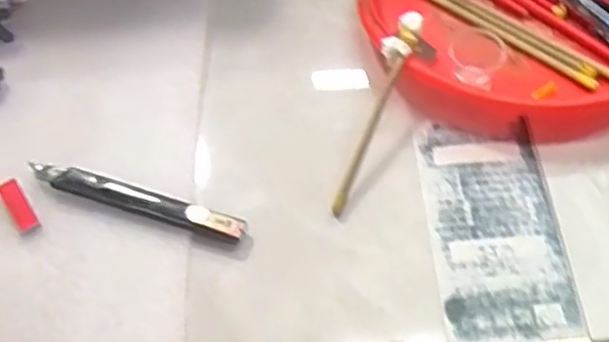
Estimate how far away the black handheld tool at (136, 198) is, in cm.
41.9
